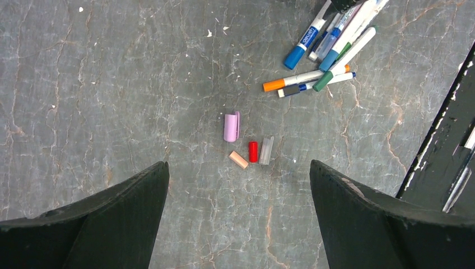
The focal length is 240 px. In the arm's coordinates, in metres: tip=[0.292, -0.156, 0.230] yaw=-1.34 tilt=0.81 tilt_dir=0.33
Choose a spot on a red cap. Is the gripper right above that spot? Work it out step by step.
Red cap: at (252, 144)
Spot straight below the gripper: (255, 135)
Gap right in the picture ≈ -0.004 m
Gap up in the picture ≈ -0.012 m
Picture right, in the arm's axes = (cos(yaw), sin(yaw)) = (cos(-1.34), sin(-1.34)) = (0.229, -0.973)
Picture up, in the arm's axes = (-sin(yaw), cos(yaw)) = (0.973, 0.229)
Move = gap right × picture right + gap up × picture up = -0.004 × (0.229, -0.973) + (-0.012) × (0.973, 0.229) = (-0.013, 0.001) m
Target = tip + move = (0.292, -0.156) + (-0.013, 0.001) = (0.279, -0.155) m
Length of the move = √((-0.013)² + 0.001²) = 0.013 m
Lined up (within 0.02 m)? 0.013 < 0.02, so yes
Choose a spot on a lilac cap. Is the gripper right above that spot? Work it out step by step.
Lilac cap: at (231, 119)
Spot straight below the gripper: (255, 135)
Gap right in the picture ≈ -0.033 m
Gap up in the picture ≈ 0.025 m
Picture right, in the arm's axes = (cos(yaw), sin(yaw)) = (cos(-1.34), sin(-1.34)) = (0.229, -0.973)
Picture up, in the arm's axes = (-sin(yaw), cos(yaw)) = (0.973, 0.229)
Move = gap right × picture right + gap up × picture up = -0.033 × (0.229, -0.973) + 0.025 × (0.973, 0.229) = (0.017, 0.038) m
Target = tip + move = (0.292, -0.156) + (0.017, 0.038) = (0.309, -0.118) m
Length of the move = √(0.017² + 0.038²) = 0.042 m
Lined up (within 0.02 m)? 0.042 ≥ 0.02, so no
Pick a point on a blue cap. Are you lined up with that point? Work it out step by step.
Blue cap: at (292, 59)
Spot straight below the gripper: (255, 135)
Gap right in the picture ≈ 0.053 m
Gap up in the picture ≈ 0.109 m
Picture right, in the arm's axes = (cos(yaw), sin(yaw)) = (cos(-1.34), sin(-1.34)) = (0.229, -0.973)
Picture up, in the arm's axes = (-sin(yaw), cos(yaw)) = (0.973, 0.229)
Move = gap right × picture right + gap up × picture up = 0.053 × (0.229, -0.973) + 0.109 × (0.973, 0.229) = (0.118, -0.027) m
Target = tip + move = (0.292, -0.156) + (0.118, -0.027) = (0.410, -0.183) m
Length of the move = √(0.118² + (-0.027)²) = 0.121 m
Lined up (within 0.02 m)? 0.121 ≥ 0.02, so no
